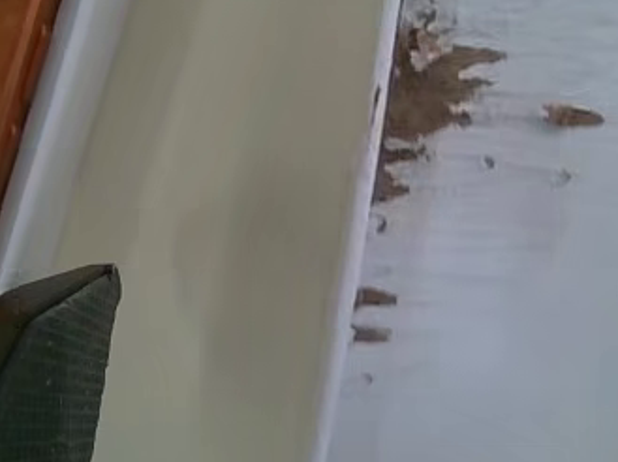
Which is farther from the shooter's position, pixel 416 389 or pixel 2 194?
pixel 416 389

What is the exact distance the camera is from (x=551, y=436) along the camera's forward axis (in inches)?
5.33

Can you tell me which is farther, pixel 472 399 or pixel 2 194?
pixel 472 399

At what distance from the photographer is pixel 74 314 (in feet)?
0.280

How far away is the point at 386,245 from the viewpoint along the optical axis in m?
0.133

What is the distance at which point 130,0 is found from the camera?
0.413ft

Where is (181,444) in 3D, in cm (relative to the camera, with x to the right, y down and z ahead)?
(-2.3, 3.8, 13.3)

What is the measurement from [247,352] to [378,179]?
39 millimetres

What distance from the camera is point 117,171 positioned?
128 millimetres

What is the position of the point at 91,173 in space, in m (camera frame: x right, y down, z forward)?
(-0.037, -0.010, 0.127)

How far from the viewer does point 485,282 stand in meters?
0.135

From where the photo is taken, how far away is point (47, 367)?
0.253 feet

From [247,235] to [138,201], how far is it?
2.0 cm

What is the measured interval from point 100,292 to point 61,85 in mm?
37

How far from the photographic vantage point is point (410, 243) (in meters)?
0.134

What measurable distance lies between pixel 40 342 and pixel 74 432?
0.045 ft

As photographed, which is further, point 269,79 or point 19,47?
point 269,79

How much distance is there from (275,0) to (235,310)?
55 mm

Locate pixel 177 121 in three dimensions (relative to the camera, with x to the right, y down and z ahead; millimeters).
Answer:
(-23, -19, 129)

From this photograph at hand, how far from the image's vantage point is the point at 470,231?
135 mm

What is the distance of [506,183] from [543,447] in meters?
0.049
